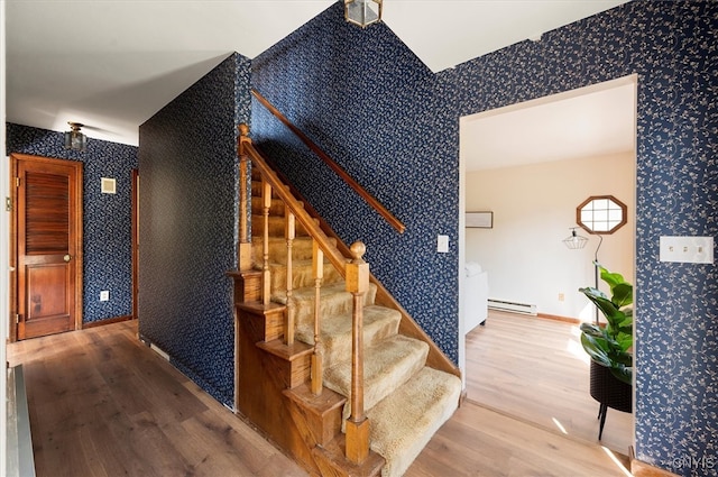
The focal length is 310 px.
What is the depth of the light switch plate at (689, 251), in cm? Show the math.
Endpoints: (659, 249), (714, 250)
True span: about 25.9 cm
Apparent span = sqrt((714 - 659)^2 + (250 - 249)^2) = 55 px
Depth = focal length * true span / apparent span = 310 * 25.9 / 55 = 146.0 cm
